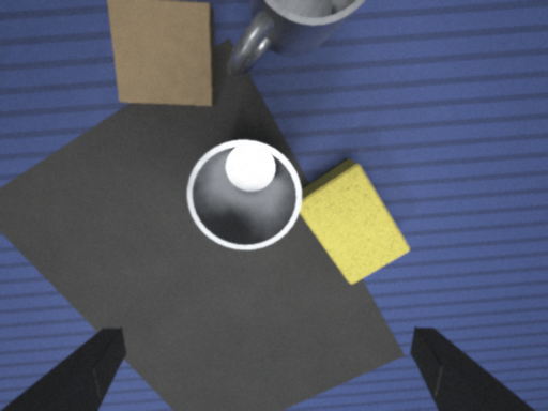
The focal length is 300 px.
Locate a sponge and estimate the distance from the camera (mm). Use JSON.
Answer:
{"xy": [351, 221], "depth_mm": 269}

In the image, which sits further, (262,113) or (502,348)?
(502,348)

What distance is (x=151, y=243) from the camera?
307mm

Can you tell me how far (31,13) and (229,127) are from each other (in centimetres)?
17.6

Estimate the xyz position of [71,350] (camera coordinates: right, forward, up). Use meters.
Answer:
(-0.233, 0.348, -0.167)

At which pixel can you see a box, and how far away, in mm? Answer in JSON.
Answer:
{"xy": [164, 51], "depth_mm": 231}

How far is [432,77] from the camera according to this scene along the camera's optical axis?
0.871 feet

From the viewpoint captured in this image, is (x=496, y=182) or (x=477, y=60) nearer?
(x=477, y=60)

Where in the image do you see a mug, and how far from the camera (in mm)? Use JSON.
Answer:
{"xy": [287, 29], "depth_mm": 167}

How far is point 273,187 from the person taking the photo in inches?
10.53

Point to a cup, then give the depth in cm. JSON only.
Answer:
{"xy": [244, 195], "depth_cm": 27.8}

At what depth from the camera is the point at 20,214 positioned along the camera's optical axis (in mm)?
293

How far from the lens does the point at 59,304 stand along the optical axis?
0.327 meters

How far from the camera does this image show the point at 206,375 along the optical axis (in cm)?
36.5

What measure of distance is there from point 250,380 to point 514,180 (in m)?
0.364

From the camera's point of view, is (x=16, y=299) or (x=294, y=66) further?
(x=16, y=299)

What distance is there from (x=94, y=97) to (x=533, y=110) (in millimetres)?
393

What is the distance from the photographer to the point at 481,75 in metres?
0.266

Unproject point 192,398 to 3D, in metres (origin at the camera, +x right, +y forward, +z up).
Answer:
(-0.102, 0.377, -0.241)

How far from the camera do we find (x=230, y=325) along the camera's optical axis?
343 millimetres

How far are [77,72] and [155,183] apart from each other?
110 mm
